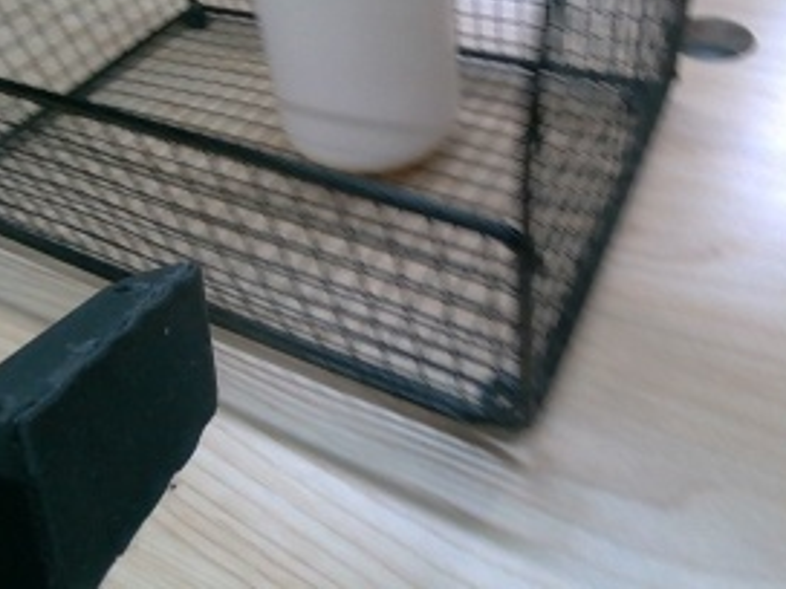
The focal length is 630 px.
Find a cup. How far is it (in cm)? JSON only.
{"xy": [353, 33], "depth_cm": 23.1}
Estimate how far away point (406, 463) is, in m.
0.200
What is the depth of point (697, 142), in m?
0.295
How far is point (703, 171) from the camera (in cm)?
28.0
